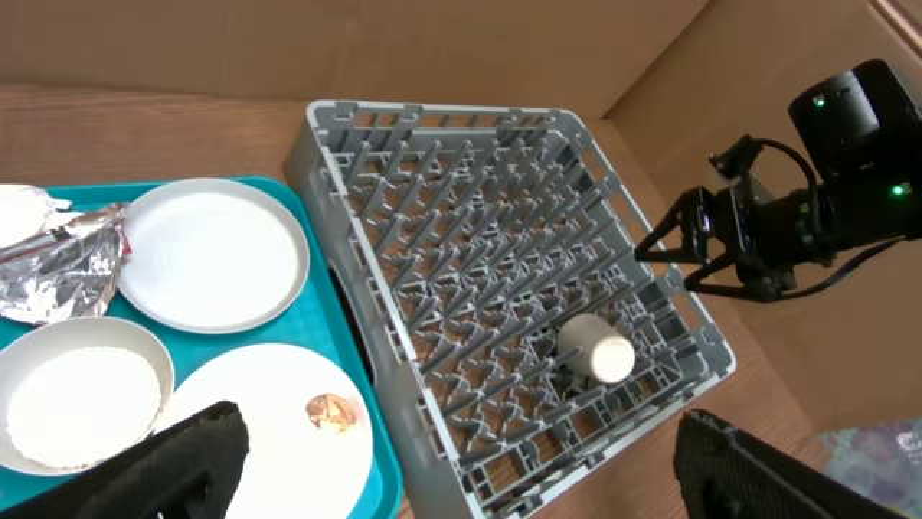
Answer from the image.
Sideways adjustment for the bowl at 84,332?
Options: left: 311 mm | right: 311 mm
left: 311 mm
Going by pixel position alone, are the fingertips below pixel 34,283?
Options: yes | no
yes
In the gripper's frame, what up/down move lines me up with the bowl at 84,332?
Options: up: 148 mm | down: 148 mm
down: 148 mm
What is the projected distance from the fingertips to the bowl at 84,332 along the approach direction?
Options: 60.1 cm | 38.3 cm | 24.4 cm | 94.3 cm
24.4 cm
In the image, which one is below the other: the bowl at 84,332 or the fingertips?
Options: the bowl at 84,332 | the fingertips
the fingertips
